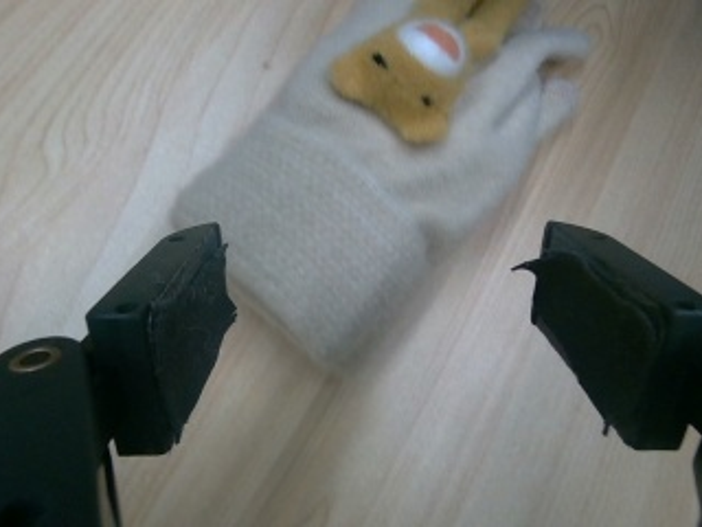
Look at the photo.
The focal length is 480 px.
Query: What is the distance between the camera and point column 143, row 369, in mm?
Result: 73
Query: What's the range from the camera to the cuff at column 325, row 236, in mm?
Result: 148
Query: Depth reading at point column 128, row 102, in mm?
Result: 190
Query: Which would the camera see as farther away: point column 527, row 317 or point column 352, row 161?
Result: point column 527, row 317
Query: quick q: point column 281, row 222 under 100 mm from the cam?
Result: Nope.
